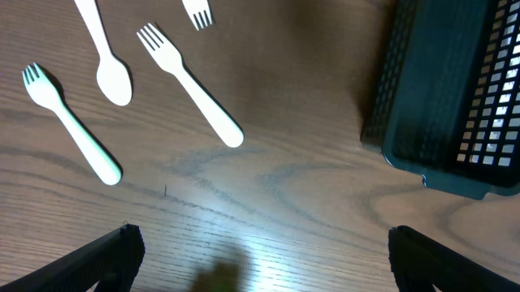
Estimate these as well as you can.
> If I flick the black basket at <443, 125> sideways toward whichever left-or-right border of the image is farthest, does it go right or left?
Left
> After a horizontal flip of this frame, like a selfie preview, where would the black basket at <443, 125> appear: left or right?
Left
